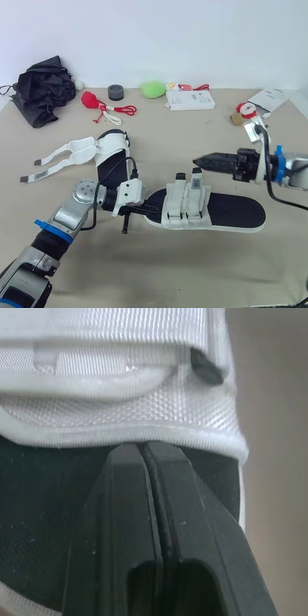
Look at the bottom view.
depth at the footbed at column 30, row 510: 92mm
more distant of the surface at column 285, row 494 / the surface at column 67, row 465: the surface at column 285, row 494
the surface at column 174, row 453 z distance from camera: 87mm
sensor-to-surface at column 225, row 476 distance: 103mm
the surface at column 211, row 436 camera depth: 102mm
the surface at column 117, row 381 depth (from camera): 99mm
the surface at column 77, row 364 depth: 99mm
range the surface at column 77, row 364 to the footbed at column 30, row 510: 43mm
